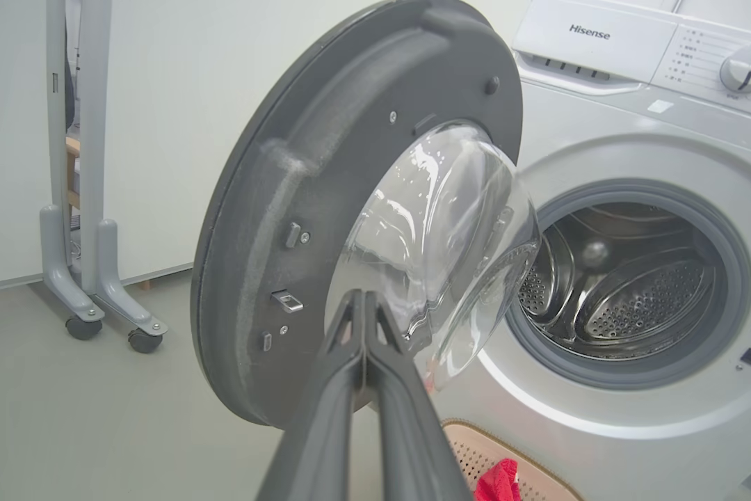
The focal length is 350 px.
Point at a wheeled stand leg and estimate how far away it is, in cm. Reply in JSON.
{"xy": [145, 336], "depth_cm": 71.6}
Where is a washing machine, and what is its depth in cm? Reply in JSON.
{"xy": [578, 360], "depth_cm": 56.4}
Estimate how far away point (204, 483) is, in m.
0.522
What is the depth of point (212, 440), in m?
0.591
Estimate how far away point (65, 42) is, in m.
0.634
